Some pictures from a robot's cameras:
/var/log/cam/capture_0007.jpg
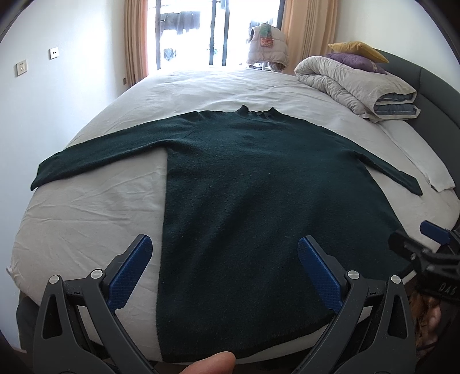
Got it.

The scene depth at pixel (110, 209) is 23.7cm.
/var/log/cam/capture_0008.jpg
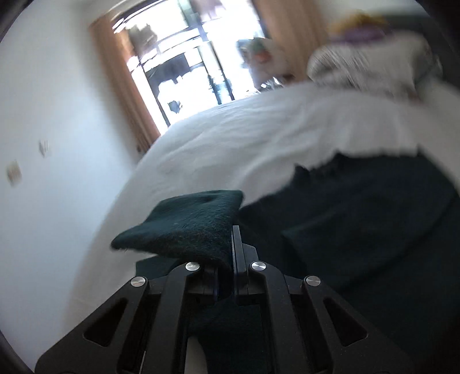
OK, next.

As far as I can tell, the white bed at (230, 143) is 41.0cm from the camera.
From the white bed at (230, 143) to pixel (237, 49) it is 207.1cm.
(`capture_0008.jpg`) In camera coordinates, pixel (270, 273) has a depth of 6.7cm.
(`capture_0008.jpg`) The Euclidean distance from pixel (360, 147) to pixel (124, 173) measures 163.5cm.
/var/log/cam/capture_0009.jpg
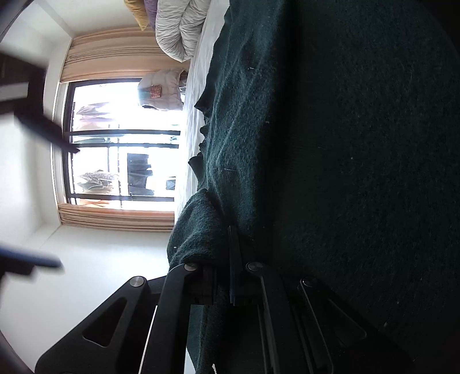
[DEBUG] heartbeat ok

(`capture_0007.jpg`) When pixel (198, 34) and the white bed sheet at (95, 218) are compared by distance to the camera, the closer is the white bed sheet at (95, 218).
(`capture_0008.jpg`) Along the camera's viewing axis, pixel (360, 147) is 24.6cm out.
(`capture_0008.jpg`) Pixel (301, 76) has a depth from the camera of 155.3cm.
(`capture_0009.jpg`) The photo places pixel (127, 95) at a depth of 190.4cm.
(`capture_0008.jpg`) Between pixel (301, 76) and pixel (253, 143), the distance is 180.3cm.
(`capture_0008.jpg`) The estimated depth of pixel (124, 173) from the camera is 140.6cm.
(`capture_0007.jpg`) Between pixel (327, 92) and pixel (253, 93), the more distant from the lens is pixel (327, 92).
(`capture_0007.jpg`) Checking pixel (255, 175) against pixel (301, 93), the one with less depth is pixel (255, 175).
